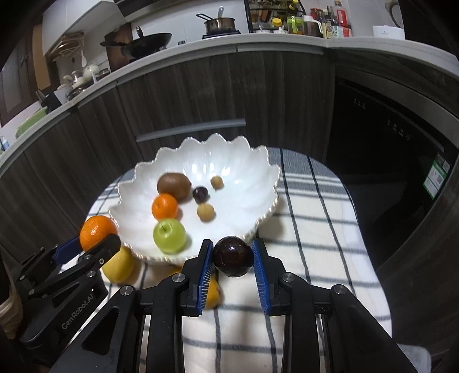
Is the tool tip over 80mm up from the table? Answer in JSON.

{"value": true}

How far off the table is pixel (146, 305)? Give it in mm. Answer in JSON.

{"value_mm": 153}

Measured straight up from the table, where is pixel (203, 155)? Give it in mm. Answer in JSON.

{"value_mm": 42}

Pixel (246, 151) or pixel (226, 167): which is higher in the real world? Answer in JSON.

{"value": "pixel (246, 151)"}

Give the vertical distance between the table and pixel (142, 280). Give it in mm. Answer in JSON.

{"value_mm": 0}

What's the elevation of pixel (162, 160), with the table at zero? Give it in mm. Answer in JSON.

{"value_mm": 54}

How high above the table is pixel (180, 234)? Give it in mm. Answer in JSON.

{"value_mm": 41}

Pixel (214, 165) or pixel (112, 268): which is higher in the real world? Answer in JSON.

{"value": "pixel (112, 268)"}

